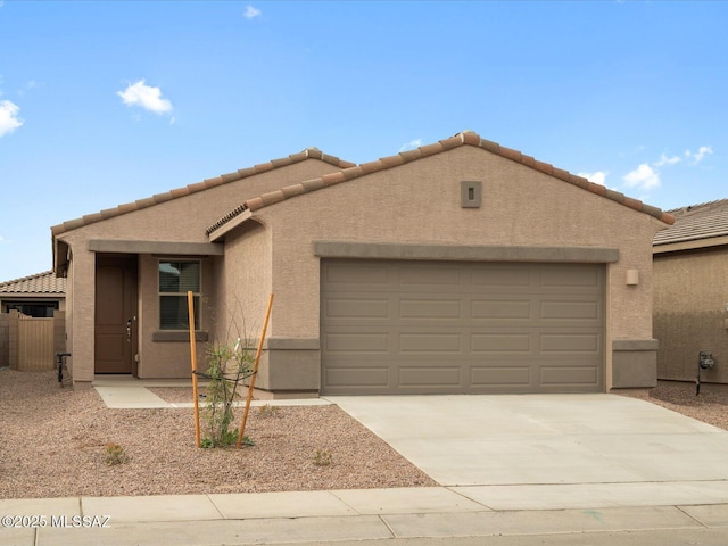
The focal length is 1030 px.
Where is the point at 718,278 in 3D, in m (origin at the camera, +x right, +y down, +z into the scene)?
(7.25, 0.10, 21.03)

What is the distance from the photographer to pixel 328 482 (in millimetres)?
10805

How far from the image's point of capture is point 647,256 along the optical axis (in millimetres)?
17547

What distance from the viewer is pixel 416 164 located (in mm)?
16703

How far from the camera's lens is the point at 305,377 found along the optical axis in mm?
16016

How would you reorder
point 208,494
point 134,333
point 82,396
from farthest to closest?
point 134,333, point 82,396, point 208,494

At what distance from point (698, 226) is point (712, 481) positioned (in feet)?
38.5

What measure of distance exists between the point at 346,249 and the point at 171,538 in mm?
8469

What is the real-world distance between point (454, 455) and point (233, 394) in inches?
110

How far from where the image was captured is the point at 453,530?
28.9 feet

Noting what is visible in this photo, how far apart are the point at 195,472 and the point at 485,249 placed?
24.0 ft

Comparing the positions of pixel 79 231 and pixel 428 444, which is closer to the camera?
pixel 428 444

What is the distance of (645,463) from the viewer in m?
12.4

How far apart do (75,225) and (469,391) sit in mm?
8115

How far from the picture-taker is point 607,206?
57.2 ft

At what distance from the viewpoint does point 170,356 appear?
20984mm

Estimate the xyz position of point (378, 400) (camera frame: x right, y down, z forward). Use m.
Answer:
(0.22, 1.98, 15.89)

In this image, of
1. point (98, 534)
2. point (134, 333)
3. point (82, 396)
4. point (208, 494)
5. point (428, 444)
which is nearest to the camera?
point (98, 534)

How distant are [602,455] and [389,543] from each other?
5.19 metres

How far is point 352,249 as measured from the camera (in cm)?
1625

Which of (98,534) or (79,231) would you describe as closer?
(98,534)

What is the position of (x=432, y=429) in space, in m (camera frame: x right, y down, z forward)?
(0.92, 2.09, 13.72)
